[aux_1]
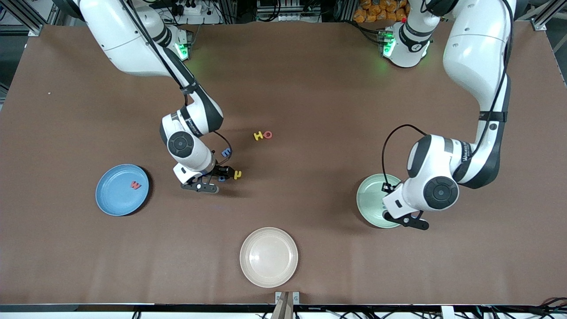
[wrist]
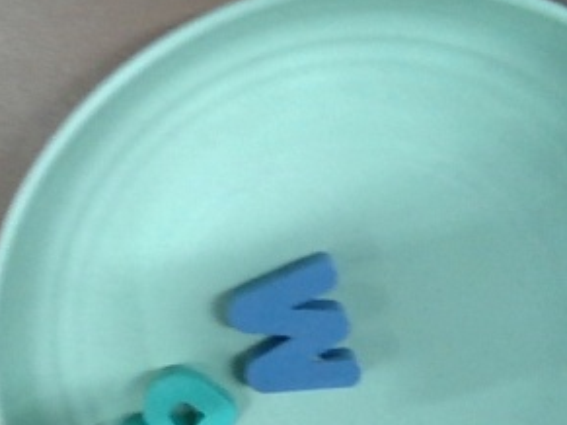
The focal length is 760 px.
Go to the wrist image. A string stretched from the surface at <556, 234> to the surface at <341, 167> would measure 0.061 metres.
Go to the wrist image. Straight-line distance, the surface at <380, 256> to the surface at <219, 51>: 0.071 metres.
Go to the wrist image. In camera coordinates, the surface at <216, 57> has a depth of 0.186 metres.
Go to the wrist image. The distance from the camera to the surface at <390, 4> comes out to 0.182 metres.
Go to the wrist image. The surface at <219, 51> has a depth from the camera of 0.185 metres.
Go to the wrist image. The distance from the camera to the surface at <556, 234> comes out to 0.212 metres.
